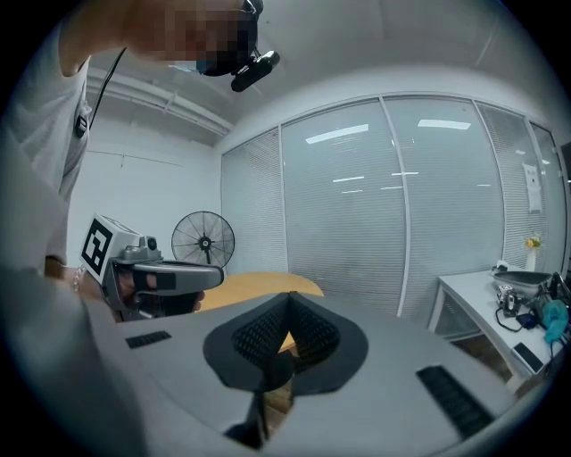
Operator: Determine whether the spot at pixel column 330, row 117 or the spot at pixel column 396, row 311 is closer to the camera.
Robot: Comparing the spot at pixel column 330, row 117 with the spot at pixel column 396, row 311, the nearer to the camera is the spot at pixel column 396, row 311.
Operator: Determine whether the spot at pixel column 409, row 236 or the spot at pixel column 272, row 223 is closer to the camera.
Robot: Comparing the spot at pixel column 409, row 236 with the spot at pixel column 272, row 223, the nearer to the camera is the spot at pixel column 409, row 236.
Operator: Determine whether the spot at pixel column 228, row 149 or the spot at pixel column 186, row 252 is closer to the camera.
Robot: Comparing the spot at pixel column 228, row 149 with the spot at pixel column 186, row 252, the nearer to the camera is the spot at pixel column 186, row 252.
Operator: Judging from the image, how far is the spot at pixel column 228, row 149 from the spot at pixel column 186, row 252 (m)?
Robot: A string stretched from the spot at pixel column 228, row 149 to the spot at pixel column 186, row 252 would measure 1.51 meters.
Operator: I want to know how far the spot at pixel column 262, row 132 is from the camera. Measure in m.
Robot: The distance between the lens and the spot at pixel column 262, row 132 is 1.43 meters.
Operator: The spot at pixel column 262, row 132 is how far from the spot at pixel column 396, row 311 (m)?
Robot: The straight-line distance between the spot at pixel column 396, row 311 and the spot at pixel column 262, row 132 is 2.34 meters.
